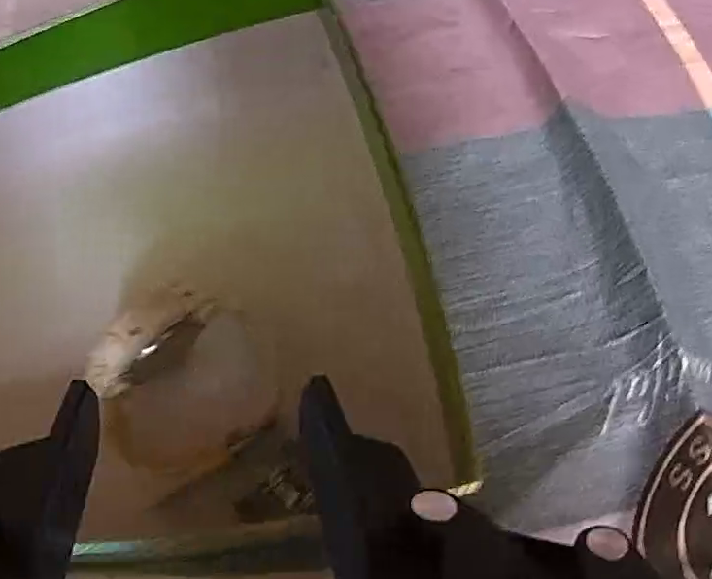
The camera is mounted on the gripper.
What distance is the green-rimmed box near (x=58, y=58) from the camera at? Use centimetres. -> Around 22.0 centimetres.
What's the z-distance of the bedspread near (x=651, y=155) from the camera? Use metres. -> Around 0.234 metres.
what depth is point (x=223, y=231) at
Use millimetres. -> Around 237 millimetres.
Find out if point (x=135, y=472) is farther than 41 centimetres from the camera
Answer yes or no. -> No.
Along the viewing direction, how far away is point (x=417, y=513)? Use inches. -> Around 3.3 inches.
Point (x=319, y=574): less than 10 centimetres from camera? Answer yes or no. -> No.
